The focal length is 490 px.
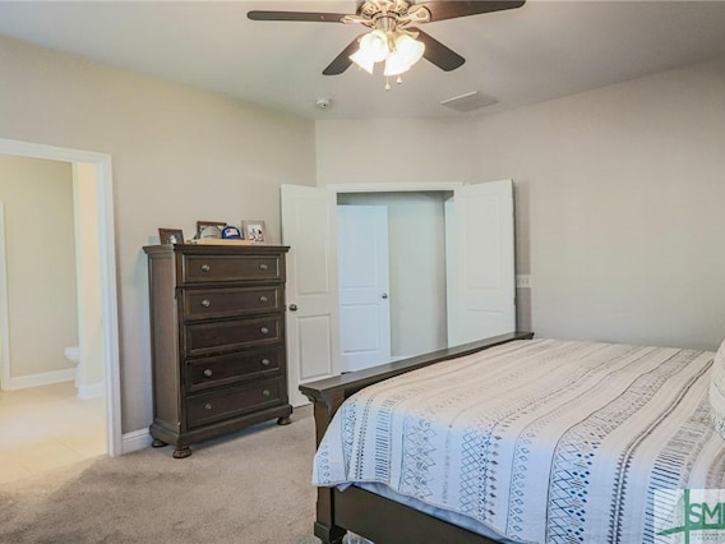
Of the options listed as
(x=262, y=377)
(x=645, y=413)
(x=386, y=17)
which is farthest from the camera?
(x=262, y=377)

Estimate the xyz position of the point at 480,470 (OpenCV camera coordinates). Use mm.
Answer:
(363, 609, 1492)

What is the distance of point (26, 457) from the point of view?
10.6 ft

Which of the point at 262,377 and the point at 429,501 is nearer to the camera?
the point at 429,501

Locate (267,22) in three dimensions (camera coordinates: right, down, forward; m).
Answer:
(-0.52, -1.38, 2.72)

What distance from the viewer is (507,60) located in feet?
10.8

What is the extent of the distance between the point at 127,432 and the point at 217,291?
3.62 ft

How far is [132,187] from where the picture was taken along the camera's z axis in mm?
3375

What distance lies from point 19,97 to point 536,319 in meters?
4.08

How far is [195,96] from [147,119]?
0.44 meters

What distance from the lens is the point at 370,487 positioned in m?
1.82

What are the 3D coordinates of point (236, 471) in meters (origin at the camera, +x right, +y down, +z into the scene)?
(-0.73, 1.17, 2.89)

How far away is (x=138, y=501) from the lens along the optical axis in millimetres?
2554

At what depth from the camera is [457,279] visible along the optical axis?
4690 mm

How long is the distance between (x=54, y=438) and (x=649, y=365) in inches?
154

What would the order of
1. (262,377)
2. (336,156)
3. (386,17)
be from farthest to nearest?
(336,156)
(262,377)
(386,17)

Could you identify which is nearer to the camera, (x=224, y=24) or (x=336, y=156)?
(x=224, y=24)

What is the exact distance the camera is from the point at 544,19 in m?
2.73

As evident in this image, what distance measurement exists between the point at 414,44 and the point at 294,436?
2629 mm

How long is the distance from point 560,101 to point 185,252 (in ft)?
10.5

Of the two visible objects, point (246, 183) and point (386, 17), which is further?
point (246, 183)

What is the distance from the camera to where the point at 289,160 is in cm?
435

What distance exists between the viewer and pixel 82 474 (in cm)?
292
